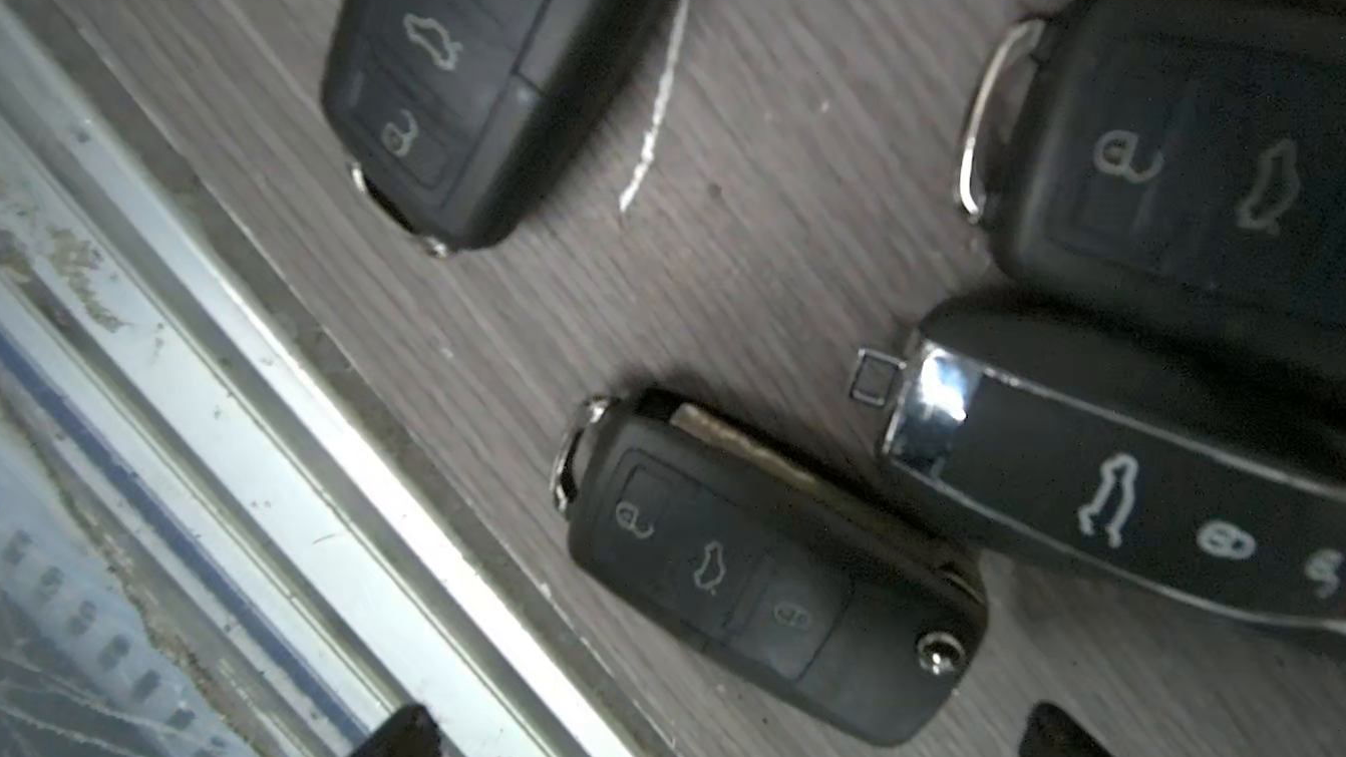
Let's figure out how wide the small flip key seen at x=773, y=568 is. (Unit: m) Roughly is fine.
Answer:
0.03 meters
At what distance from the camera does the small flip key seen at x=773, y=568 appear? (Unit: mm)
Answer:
94 millimeters
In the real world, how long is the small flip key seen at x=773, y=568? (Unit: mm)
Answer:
67 millimeters
